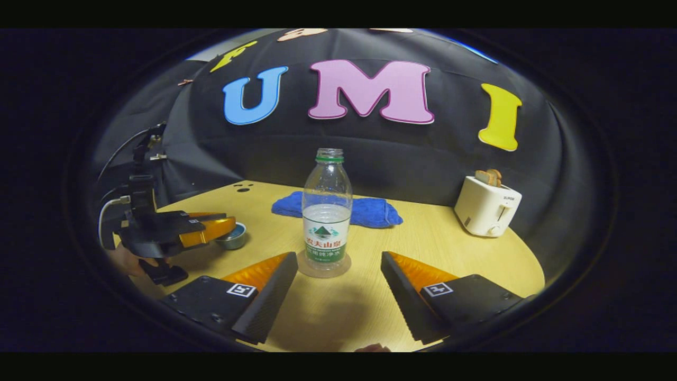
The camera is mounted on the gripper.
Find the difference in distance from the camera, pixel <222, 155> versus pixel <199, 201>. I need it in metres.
Pixel <222, 155> sits deeper in the scene than pixel <199, 201>, by 0.165 m.
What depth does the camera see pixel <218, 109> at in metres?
The camera sees pixel <218, 109> at a depth of 0.525 m.
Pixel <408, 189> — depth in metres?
Looking through the camera, pixel <408, 189> is about 0.509 m away.
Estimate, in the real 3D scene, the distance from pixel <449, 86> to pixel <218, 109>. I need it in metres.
Between pixel <449, 86> and pixel <218, 109>, the distance is 0.903 m.
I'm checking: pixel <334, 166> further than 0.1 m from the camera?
Yes.
